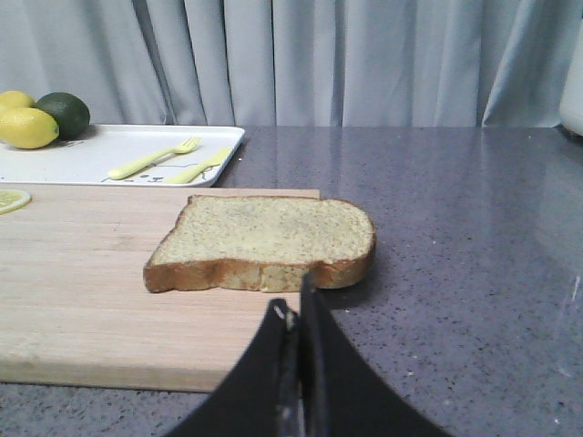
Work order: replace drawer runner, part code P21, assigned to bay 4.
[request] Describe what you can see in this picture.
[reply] A slice of bread lies on a wooden cutting board on a dark speckled counter, with a white tray holding pale green utensils, some fruit and a pale curtain behind it, and your dark gripper at the bottom.
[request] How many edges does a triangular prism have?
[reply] Nine edges
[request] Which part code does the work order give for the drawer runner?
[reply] The part code for the drawer runner is P21.
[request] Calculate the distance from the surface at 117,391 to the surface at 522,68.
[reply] about 69.6 cm
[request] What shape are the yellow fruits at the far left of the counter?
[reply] They are oval, like rounded eggs.
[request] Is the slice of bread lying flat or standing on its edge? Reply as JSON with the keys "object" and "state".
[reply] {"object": "slice of bread", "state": "lying flat"}
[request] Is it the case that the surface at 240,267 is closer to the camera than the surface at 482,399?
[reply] nope
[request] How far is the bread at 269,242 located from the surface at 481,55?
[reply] about 56.2 cm
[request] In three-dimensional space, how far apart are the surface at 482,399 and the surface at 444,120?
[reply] about 58.2 cm
